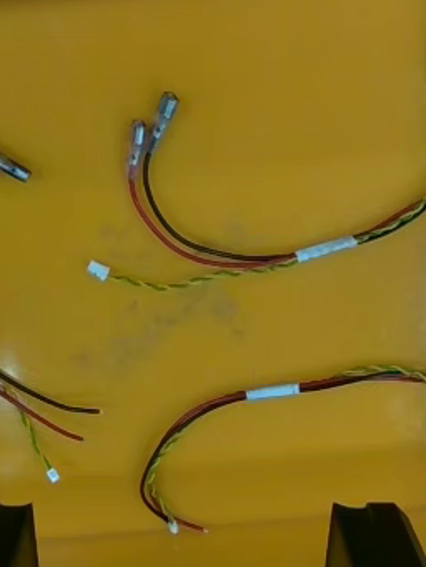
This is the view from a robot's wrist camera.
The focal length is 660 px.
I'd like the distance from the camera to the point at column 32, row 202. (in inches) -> 9.6 inches
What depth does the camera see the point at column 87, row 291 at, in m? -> 0.266 meters
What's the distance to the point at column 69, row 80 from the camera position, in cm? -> 22.2 centimeters
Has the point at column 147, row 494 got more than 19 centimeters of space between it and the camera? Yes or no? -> Yes
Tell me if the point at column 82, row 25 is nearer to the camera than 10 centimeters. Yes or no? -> No
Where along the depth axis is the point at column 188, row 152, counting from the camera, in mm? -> 238 millimeters
